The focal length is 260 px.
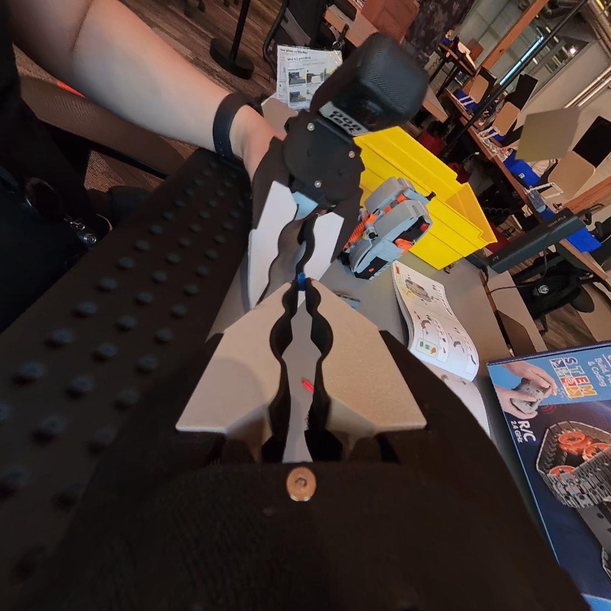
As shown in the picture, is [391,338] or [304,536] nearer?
[304,536]

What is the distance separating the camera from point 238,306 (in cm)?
24.1

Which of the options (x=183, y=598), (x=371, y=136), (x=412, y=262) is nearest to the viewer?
(x=183, y=598)

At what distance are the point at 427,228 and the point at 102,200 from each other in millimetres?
416

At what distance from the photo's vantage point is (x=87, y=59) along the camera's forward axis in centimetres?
24.8

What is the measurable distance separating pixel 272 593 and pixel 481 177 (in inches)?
150.35

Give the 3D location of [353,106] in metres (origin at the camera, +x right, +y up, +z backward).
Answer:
(0.030, 0.125, -0.161)

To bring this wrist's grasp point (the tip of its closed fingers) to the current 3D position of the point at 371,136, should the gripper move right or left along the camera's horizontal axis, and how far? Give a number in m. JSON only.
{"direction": "right", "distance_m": 0.133}

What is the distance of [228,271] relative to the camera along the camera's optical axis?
23.1 cm

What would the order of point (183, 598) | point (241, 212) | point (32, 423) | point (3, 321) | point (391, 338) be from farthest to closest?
point (241, 212) → point (3, 321) → point (32, 423) → point (391, 338) → point (183, 598)

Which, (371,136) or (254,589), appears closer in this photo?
(254,589)

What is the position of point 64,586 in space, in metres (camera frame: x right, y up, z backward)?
(-0.039, -0.045, -0.041)

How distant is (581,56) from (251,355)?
27.848 ft

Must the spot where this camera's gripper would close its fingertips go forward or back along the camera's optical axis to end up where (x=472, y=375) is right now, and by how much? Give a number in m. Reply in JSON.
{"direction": "forward", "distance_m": 0.205}

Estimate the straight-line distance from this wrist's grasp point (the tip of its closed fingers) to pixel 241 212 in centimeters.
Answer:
16.6

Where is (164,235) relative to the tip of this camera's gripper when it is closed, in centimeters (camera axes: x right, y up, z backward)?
(-11.7, 4.6, -6.3)

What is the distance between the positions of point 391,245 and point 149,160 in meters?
0.38

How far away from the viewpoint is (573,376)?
0.990 ft

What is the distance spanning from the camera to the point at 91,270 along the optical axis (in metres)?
0.17

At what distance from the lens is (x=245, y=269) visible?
267mm

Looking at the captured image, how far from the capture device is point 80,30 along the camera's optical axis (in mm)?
238

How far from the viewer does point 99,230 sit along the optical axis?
271 mm

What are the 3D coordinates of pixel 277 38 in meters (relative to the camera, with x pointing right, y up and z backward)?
(-0.185, 1.756, -1.683)

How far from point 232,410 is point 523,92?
388.6 cm

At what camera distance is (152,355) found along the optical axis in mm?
166

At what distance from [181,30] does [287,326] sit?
3.21 meters

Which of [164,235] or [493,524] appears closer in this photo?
[493,524]
